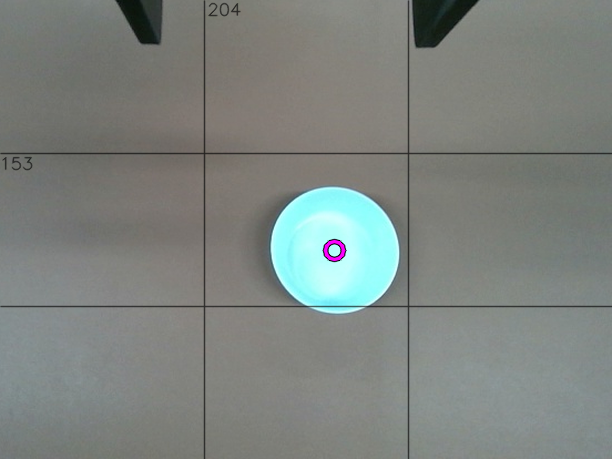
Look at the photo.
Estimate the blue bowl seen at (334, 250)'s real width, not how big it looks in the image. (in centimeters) 12.2 cm
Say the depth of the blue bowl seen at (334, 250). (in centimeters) 44.3 cm
